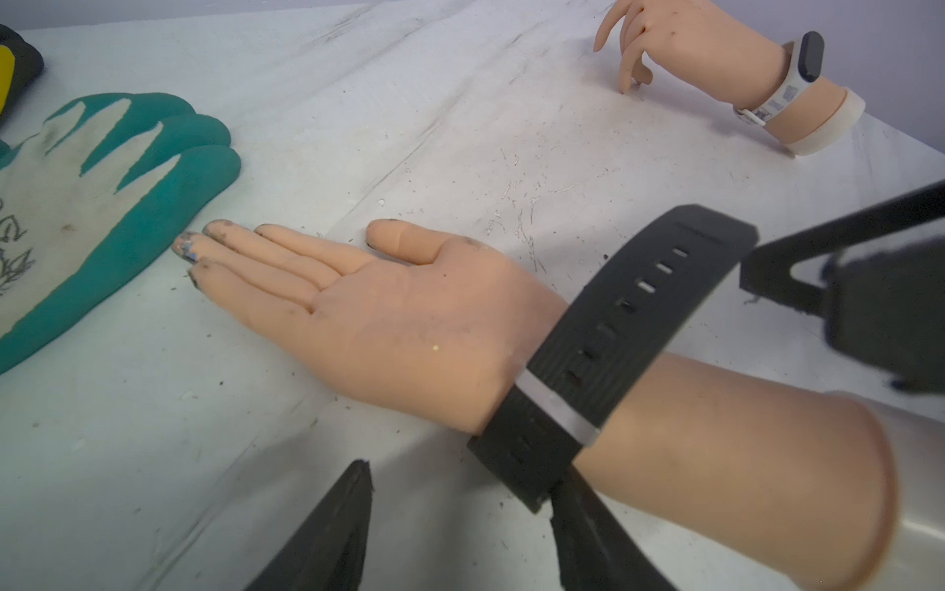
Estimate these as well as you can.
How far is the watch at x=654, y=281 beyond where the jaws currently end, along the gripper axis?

~0.4 inches

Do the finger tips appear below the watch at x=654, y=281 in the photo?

yes

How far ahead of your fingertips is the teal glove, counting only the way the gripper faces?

~4.0 inches

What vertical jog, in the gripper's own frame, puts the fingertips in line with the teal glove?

up by 2.3 inches

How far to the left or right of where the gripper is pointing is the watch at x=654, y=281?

right by 1.8 inches

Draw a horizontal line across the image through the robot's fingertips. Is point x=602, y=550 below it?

yes

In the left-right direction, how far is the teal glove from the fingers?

left by 6.7 inches

